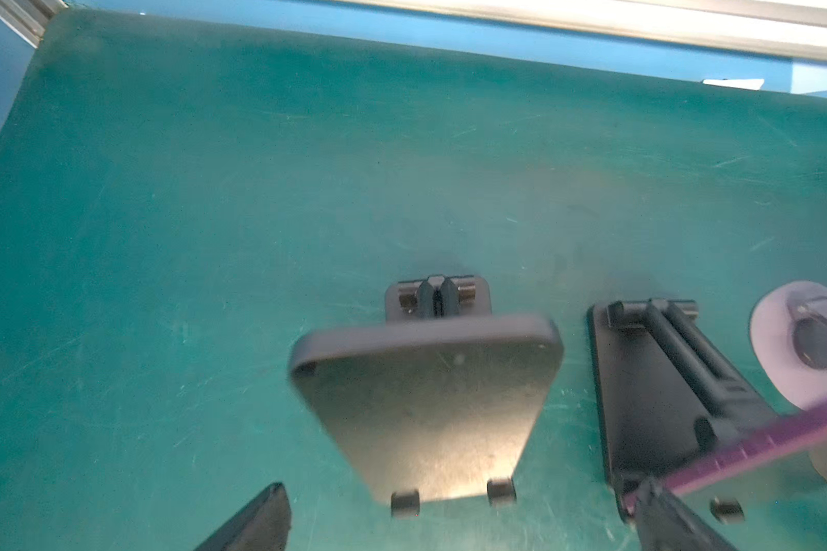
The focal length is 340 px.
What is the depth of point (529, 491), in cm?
21.0
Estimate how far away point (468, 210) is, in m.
0.252
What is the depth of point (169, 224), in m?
0.241
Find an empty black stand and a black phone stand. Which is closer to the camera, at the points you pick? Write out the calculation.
Empty black stand: pixel (428, 412), depth ≈ 10.8 cm
Black phone stand: pixel (663, 383), depth ≈ 22.0 cm
Compare the depths: 10.8 < 22.0
Closer to the camera: empty black stand
